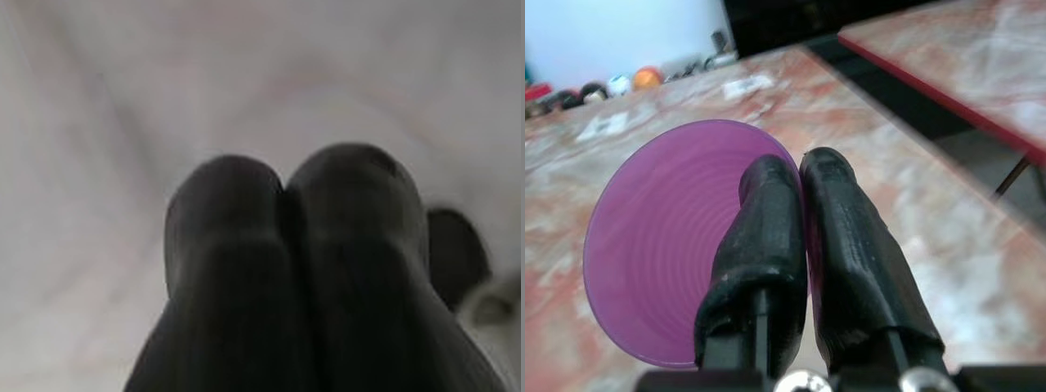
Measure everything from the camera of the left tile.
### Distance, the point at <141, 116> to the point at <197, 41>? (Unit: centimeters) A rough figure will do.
8

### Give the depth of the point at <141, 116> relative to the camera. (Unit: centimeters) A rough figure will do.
62

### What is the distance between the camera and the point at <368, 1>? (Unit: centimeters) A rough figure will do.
61

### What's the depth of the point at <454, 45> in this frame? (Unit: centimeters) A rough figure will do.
61

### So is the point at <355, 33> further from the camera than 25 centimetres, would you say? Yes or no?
yes

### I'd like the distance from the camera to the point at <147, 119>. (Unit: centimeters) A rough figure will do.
62

